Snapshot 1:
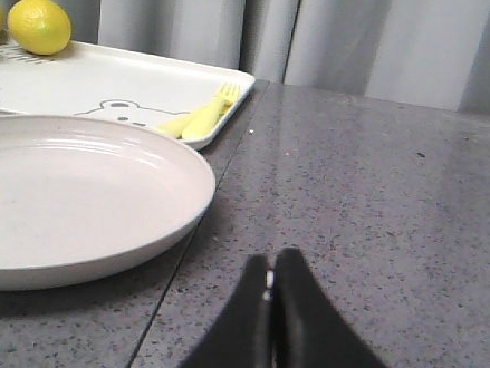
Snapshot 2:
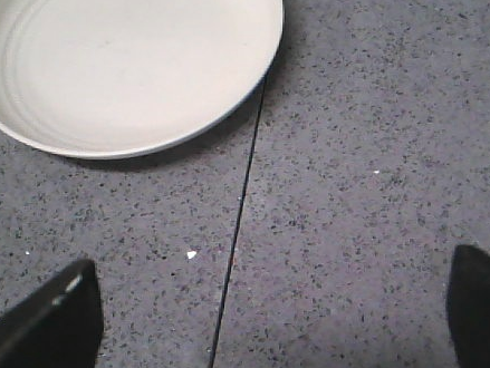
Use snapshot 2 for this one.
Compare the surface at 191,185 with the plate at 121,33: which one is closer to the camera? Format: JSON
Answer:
{"value": "surface at 191,185"}
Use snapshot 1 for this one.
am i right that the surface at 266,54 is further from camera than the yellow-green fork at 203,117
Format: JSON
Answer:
{"value": true}
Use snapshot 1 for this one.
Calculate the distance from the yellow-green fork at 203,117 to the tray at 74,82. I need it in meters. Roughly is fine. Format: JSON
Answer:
{"value_m": 0.18}
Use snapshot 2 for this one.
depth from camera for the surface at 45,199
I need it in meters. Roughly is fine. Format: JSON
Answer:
{"value_m": 0.31}
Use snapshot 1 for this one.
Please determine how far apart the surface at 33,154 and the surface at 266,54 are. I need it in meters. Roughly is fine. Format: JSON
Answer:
{"value_m": 0.36}
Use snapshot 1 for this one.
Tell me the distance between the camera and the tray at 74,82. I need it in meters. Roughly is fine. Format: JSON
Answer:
{"value_m": 0.58}
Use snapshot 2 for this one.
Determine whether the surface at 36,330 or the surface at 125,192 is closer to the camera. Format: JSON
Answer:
{"value": "surface at 36,330"}
